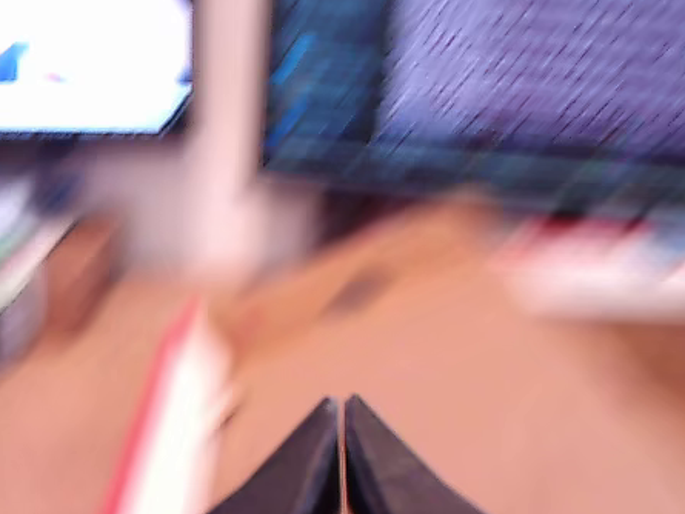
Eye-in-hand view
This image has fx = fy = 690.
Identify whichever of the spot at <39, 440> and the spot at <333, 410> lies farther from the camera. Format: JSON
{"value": "spot at <39, 440>"}
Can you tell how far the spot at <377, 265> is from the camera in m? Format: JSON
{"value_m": 0.464}
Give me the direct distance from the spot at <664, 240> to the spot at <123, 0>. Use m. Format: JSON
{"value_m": 0.430}
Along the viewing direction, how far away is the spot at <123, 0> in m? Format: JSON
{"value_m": 0.483}
